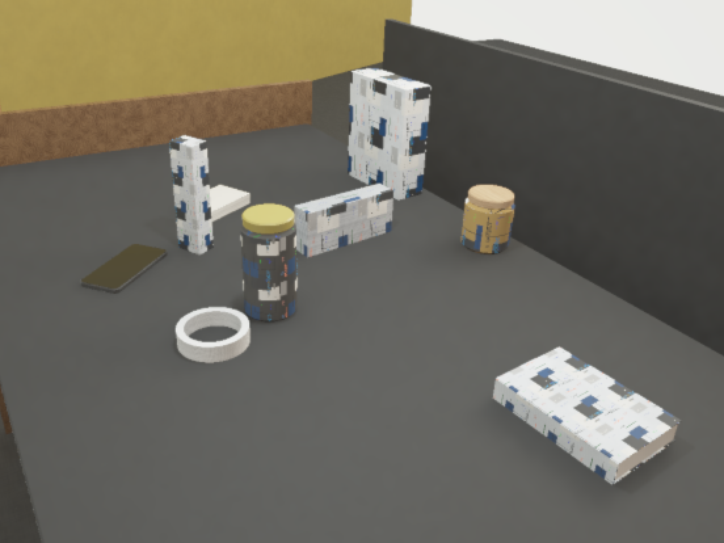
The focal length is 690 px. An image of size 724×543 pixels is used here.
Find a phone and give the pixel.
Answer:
(123, 268)

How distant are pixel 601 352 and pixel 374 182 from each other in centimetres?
64.1

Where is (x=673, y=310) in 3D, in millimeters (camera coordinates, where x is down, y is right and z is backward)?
(71, 572, -1283)

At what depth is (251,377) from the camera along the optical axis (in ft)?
2.84

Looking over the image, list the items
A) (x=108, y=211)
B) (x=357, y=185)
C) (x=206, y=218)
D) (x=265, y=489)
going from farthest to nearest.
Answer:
(x=357, y=185) → (x=108, y=211) → (x=206, y=218) → (x=265, y=489)

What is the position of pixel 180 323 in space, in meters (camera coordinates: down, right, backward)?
(0.069, -0.241, -0.922)

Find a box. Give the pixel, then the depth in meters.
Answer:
[342,219], 1.167 meters

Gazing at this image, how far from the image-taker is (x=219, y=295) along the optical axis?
3.393ft

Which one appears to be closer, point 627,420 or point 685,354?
point 627,420

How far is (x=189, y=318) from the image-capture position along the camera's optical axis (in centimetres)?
93.4

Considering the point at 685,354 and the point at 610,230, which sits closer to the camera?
the point at 685,354

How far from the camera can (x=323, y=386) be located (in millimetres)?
855

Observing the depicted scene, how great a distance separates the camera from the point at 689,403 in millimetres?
855

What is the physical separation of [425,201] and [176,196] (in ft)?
1.65

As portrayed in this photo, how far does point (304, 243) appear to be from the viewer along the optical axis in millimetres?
1145

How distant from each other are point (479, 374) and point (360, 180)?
682 mm

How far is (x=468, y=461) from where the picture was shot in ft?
2.47

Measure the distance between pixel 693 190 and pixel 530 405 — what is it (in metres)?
0.62

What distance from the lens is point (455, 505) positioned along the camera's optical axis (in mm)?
698
